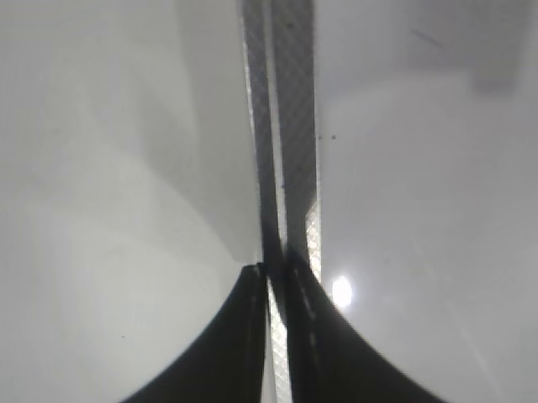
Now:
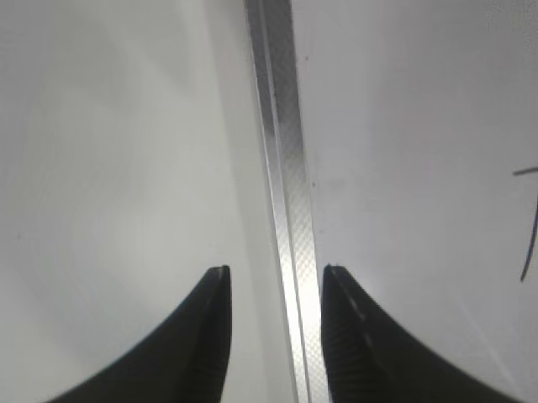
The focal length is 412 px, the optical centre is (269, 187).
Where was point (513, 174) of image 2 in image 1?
out of view
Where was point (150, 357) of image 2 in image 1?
on the gripper
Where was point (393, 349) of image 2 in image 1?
on the gripper
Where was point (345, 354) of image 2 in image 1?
on the gripper
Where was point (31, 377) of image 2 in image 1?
out of view
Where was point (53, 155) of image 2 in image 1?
out of view
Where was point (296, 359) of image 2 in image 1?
out of view
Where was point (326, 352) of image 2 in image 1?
on the gripper
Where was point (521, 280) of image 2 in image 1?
out of view
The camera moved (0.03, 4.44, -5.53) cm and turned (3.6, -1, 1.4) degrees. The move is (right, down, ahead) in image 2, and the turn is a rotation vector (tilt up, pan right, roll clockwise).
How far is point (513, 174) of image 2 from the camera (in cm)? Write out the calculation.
Same point in image 1: out of view, so can't triangulate
Depth ~ 17.7 cm
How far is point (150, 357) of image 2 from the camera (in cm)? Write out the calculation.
Same point in image 1: it moves with the camera, so can't triangulate
Depth ~ 7.4 cm
